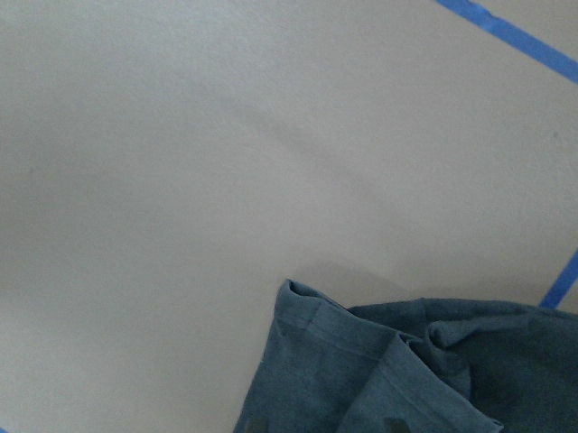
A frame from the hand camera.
Q: What's the 3D distance the point at (x=386, y=30) to the point at (x=271, y=34)?
A. 0.067 m
B. 0.030 m
C. 0.045 m
D. 0.020 m
A: A. 0.067 m
Q: Could you work out the distance between the point at (x=364, y=259) and the point at (x=182, y=90)?
A. 0.071 m
B. 0.033 m
C. 0.152 m
A: C. 0.152 m
Q: How distant is the point at (x=423, y=40) from the point at (x=501, y=206)?
A. 0.194 m
B. 0.351 m
C. 0.107 m
D. 0.059 m
A: C. 0.107 m
